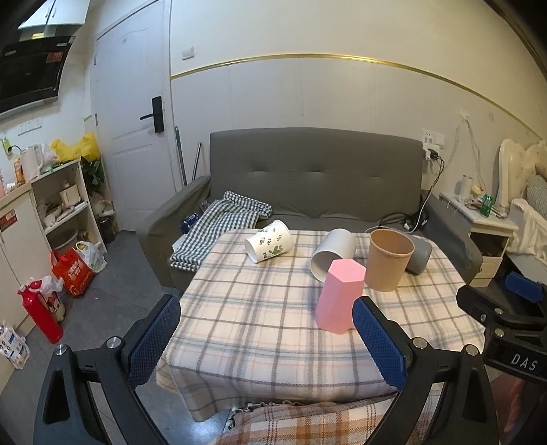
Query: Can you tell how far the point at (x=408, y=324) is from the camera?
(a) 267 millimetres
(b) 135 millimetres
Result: (a)
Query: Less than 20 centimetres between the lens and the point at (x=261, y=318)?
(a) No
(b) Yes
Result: (a)
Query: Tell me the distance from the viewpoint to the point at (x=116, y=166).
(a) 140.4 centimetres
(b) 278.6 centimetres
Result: (a)
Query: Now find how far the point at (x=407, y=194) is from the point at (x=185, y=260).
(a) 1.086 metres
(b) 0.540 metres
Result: (a)
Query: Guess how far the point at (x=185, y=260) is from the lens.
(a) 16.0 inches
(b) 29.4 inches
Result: (b)
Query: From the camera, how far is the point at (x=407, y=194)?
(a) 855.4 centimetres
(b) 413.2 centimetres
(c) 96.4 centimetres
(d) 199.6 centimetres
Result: (c)
